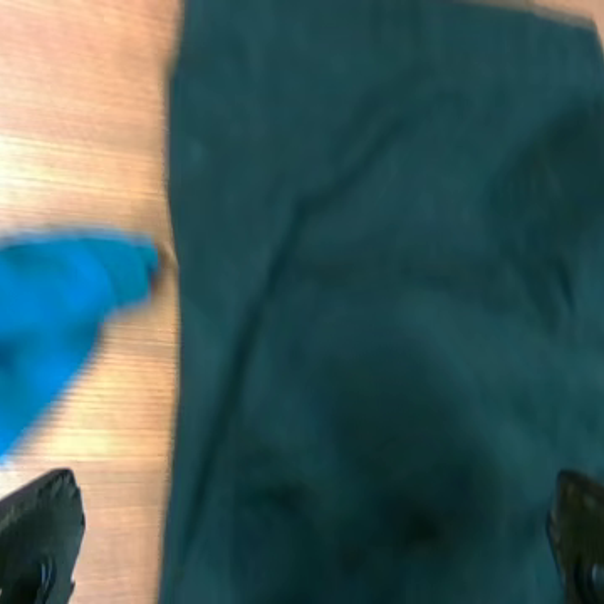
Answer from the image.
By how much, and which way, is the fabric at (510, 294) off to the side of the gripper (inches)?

It comes to 4.4 in to the right.

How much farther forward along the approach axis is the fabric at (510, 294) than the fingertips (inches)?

8.5 in in the pointing direction.

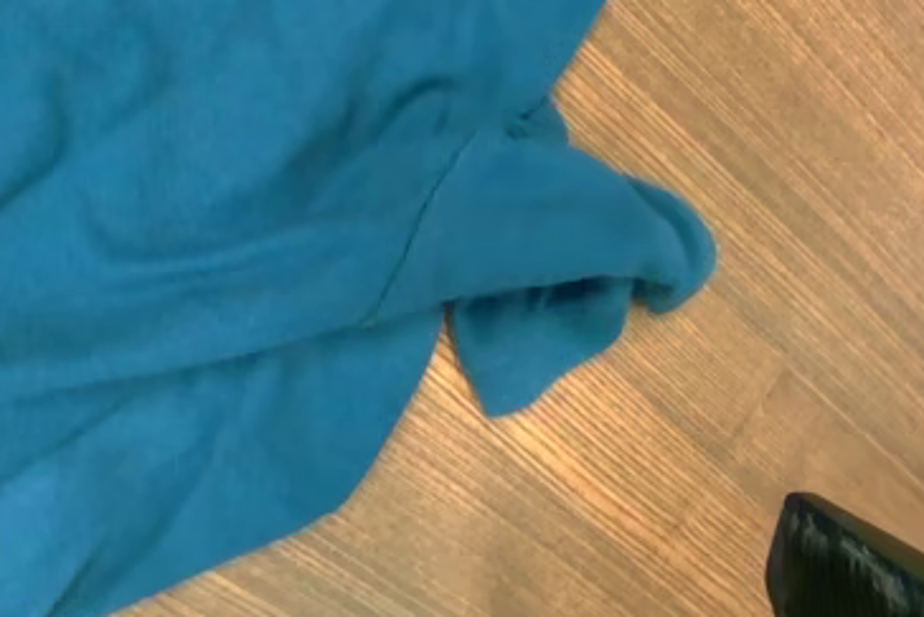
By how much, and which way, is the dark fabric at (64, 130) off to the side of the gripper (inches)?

It comes to 3.4 in to the left.

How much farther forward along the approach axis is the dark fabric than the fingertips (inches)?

5.8 in in the pointing direction.

